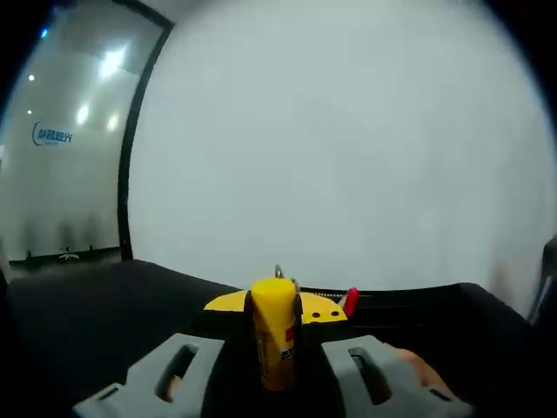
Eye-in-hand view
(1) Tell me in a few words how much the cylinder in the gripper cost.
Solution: Can't tell from the photo
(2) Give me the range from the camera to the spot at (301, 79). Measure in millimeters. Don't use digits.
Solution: three hundred eighty-four millimetres
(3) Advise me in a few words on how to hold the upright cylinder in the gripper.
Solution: Grip its sides gently, keeping it upright
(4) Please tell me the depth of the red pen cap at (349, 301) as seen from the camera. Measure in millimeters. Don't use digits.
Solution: one hundred twenty-eight millimetres
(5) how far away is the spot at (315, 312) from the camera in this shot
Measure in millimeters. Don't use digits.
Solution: eighty-three millimetres
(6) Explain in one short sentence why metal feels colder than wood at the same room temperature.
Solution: Metal conducts heat away from your skin faster than wood does.
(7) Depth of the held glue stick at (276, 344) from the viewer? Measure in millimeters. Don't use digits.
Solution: ninety-eight millimetres
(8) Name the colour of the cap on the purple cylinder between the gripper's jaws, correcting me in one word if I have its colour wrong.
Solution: Yellow
